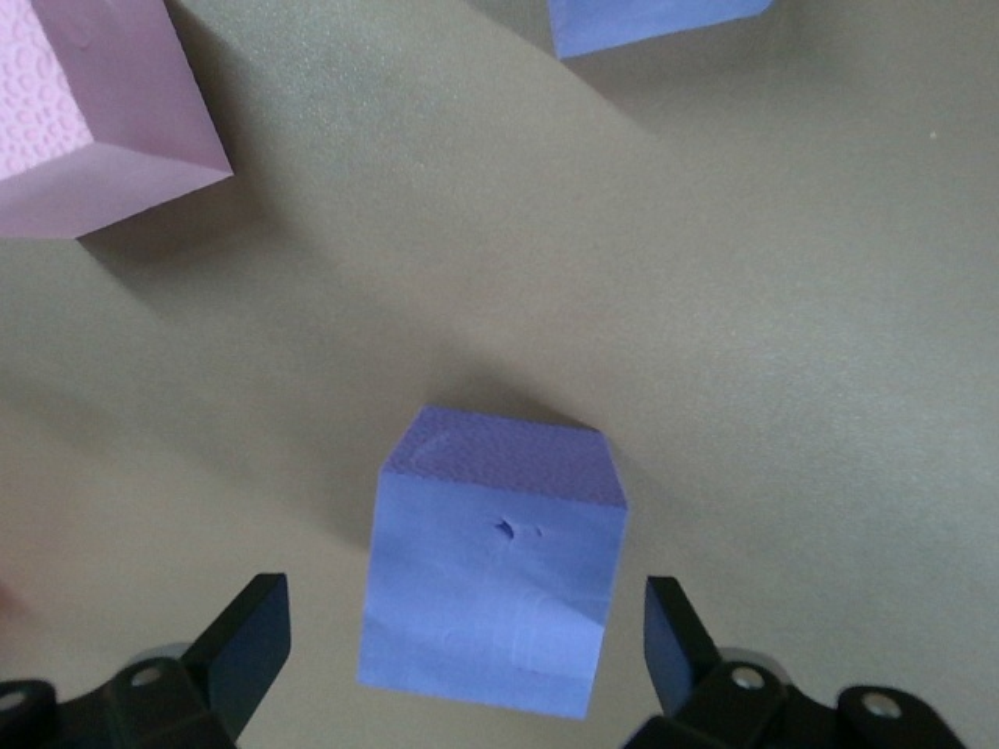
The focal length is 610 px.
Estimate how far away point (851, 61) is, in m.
0.173
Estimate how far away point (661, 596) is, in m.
0.138
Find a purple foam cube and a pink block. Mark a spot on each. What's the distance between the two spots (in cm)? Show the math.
Purple foam cube: at (501, 514), depth: about 14.1 cm
Pink block: at (110, 136), depth: about 13.4 cm
Gap across the image: about 12.3 cm
Depth gap = 14.1 - 13.4 = 0.7 cm
Distance = sqrt(gap across the image^2 + depth gap^2) = sqrt(12.3^2 + 0.7^2) = 12.3 cm
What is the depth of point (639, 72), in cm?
17.7
